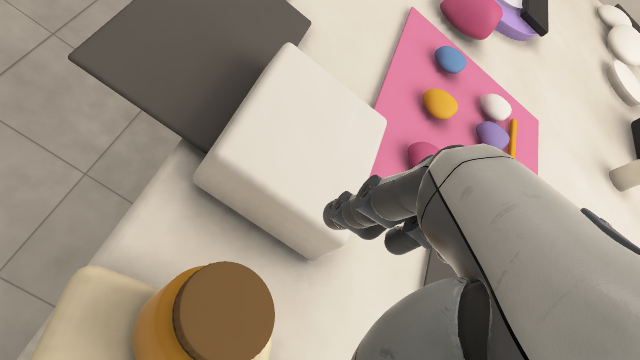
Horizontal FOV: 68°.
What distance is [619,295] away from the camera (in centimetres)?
7.3

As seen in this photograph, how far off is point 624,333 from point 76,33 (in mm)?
1511

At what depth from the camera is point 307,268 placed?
0.511 metres

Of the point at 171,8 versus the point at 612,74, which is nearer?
the point at 171,8

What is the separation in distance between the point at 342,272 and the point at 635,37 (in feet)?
4.894

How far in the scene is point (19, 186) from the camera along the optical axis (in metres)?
1.073

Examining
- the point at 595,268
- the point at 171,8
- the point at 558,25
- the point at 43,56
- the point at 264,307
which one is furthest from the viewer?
the point at 558,25

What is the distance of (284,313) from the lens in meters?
0.473

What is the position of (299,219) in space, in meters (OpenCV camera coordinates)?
(-0.020, 0.038, 0.456)

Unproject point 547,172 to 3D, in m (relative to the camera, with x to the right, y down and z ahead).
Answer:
(0.444, -0.015, 0.918)

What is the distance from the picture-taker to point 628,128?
1.296 meters

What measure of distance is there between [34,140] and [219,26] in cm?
79.9

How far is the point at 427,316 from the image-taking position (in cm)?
9.6

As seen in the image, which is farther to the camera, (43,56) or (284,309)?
(43,56)

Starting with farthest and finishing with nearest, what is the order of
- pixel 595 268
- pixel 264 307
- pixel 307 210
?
pixel 307 210
pixel 264 307
pixel 595 268

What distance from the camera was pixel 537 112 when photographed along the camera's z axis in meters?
1.011

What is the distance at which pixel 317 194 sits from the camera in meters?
0.470

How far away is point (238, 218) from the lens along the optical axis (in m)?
0.490

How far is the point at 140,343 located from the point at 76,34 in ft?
4.129

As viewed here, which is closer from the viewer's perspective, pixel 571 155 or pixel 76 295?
pixel 76 295

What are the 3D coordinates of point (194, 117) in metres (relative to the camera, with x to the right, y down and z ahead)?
(-0.133, -0.066, 0.499)

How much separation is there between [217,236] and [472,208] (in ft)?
1.270

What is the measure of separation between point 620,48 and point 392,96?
3.844 feet
